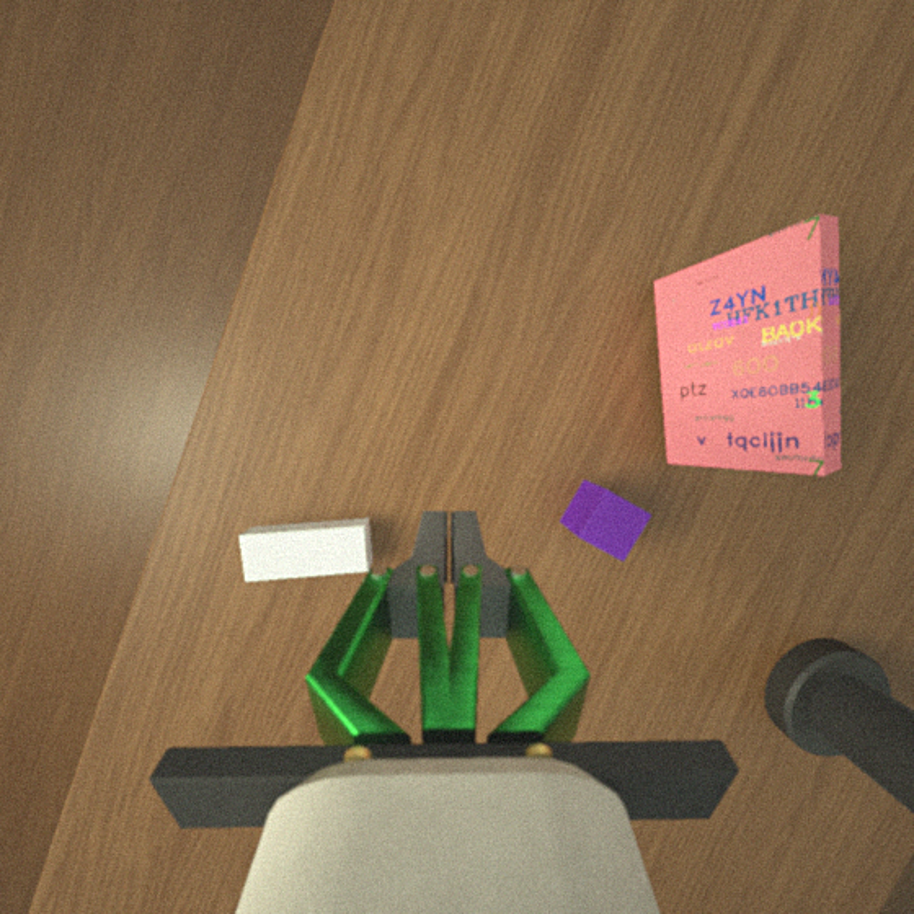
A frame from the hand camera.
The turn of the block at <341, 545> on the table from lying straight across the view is 3 degrees.
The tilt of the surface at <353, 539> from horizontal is 0 degrees.
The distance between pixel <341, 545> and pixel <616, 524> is 176 millimetres.
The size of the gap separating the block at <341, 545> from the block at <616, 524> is 136 millimetres.
